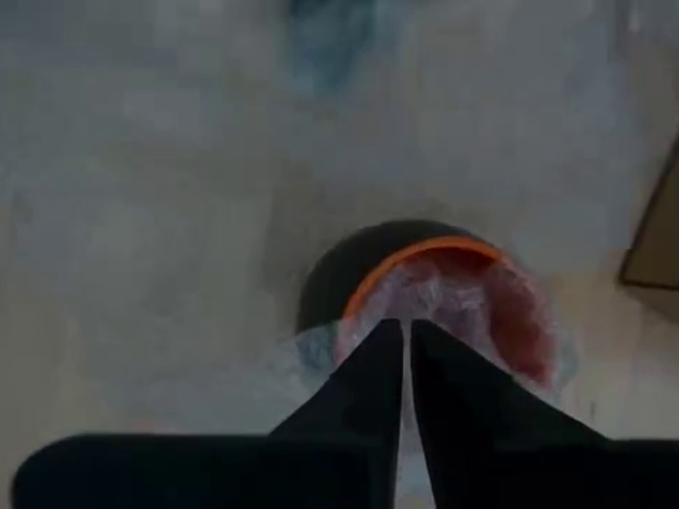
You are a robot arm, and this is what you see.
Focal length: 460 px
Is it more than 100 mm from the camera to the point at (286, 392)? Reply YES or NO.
YES.
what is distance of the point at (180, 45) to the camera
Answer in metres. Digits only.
0.256
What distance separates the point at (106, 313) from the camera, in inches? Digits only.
9.8
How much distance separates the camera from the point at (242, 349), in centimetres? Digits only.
26.2
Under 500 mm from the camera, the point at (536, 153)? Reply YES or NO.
YES.
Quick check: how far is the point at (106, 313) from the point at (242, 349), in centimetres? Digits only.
7.4
